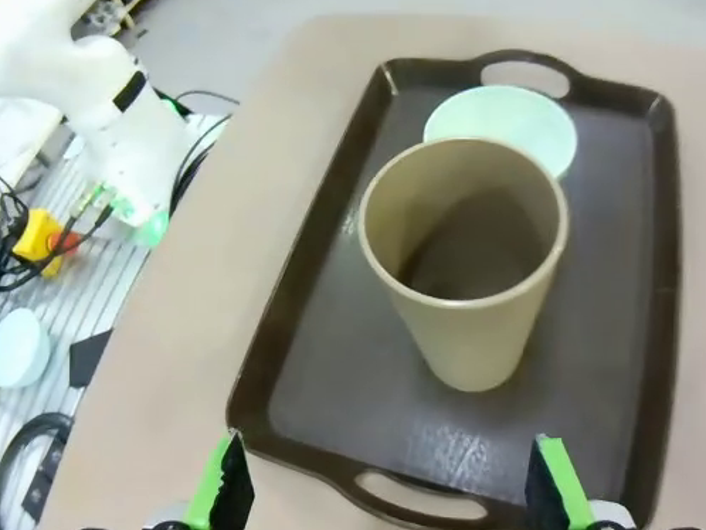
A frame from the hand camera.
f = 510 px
From where this photo was taken, how far away is pixel x=274, y=415? Answer: It's 35.5 cm away.
From where this photo was taken, how far away is pixel x=696, y=9? Answer: It's 177.4 cm away.
From where this photo was taken, how far away is pixel x=220, y=380? Answer: It's 38.2 cm away.
From where this photo was taken, how far away is pixel x=223, y=515? Answer: It's 10.9 cm away.
From where this photo was taken, how far away is pixel x=564, y=192? Answer: It's 39.2 cm away.
From where this photo was taken, how far away is pixel x=417, y=366? Answer: It's 34.8 cm away.
